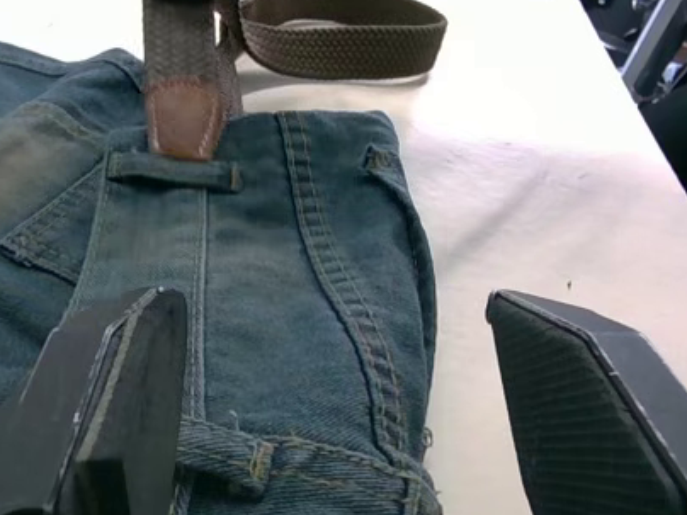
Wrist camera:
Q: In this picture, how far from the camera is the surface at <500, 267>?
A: Around 31.1 cm.
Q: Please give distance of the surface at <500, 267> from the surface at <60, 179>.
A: Around 19.8 cm.
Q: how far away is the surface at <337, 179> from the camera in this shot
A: Around 28.8 cm.
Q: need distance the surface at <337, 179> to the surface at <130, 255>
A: Around 9.6 cm.
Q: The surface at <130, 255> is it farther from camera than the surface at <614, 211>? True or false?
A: False.
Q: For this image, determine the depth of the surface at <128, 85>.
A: Around 34.9 cm.
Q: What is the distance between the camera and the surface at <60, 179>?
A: Around 27.6 cm.
